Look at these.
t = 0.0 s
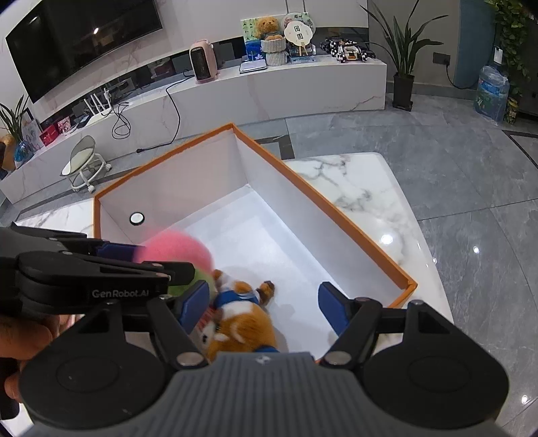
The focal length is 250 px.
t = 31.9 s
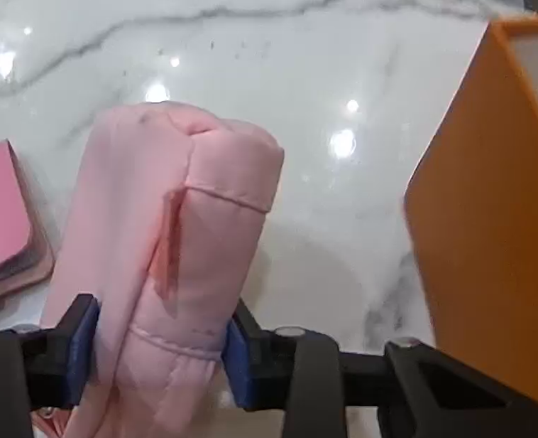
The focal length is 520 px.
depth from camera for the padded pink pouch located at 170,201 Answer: 103mm.
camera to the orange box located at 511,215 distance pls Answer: 147mm.
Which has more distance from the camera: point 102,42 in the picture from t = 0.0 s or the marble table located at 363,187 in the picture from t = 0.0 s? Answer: Point 102,42 in the picture from t = 0.0 s.
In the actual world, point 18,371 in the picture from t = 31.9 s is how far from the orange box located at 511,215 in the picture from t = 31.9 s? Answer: 134mm.
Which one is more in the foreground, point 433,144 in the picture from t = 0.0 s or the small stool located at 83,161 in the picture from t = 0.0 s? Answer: Point 433,144 in the picture from t = 0.0 s.
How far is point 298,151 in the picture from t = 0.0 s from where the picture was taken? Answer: 1117mm.
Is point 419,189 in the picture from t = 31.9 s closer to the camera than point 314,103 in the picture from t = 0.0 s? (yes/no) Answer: Yes.
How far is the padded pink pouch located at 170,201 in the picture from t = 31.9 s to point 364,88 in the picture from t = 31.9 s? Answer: 190mm.
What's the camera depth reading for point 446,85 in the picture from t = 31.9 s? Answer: 271mm.
